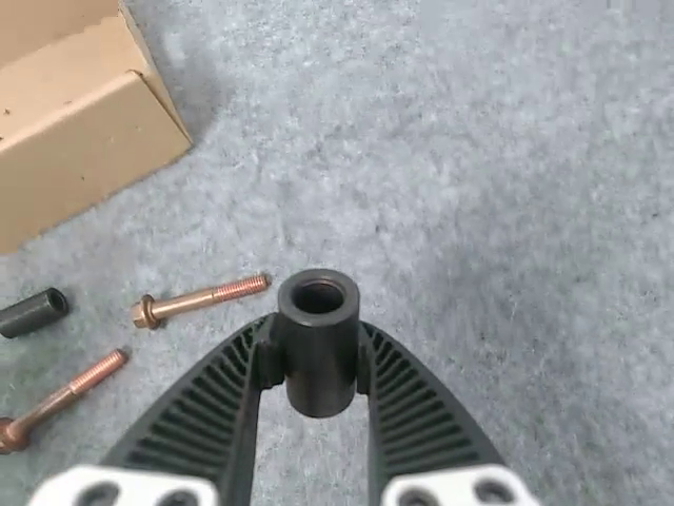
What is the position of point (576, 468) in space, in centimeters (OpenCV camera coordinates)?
(10.1, 9.5, 20.9)

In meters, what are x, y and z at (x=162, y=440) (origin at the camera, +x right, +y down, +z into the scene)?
(-0.032, 0.033, 0.084)

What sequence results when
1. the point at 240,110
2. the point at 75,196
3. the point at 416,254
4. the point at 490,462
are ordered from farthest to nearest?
the point at 240,110 > the point at 75,196 > the point at 416,254 > the point at 490,462

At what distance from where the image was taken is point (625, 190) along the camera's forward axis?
259 mm

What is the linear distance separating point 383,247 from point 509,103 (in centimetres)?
12.2

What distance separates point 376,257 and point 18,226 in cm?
22.8

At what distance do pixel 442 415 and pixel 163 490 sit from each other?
0.167 feet

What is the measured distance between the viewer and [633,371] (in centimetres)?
22.2

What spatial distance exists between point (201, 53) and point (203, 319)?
214 mm

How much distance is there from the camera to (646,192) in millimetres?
256

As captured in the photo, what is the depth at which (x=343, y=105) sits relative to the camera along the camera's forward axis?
31.7 cm

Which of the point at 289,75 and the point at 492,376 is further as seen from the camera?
the point at 289,75

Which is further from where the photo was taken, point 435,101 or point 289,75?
point 289,75

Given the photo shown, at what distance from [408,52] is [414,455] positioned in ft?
0.98

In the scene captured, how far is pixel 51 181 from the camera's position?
0.29 meters

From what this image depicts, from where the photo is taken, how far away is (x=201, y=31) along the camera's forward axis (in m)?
0.37

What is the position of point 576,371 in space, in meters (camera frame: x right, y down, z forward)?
(0.108, 0.056, 0.226)

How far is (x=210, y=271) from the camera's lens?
0.28m

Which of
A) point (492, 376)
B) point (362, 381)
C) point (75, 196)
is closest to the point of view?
point (362, 381)

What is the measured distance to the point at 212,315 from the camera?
0.884 feet

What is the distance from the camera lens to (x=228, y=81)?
34.6 centimetres

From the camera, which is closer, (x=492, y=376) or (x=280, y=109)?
(x=492, y=376)

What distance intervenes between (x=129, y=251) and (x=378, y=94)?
0.622 ft
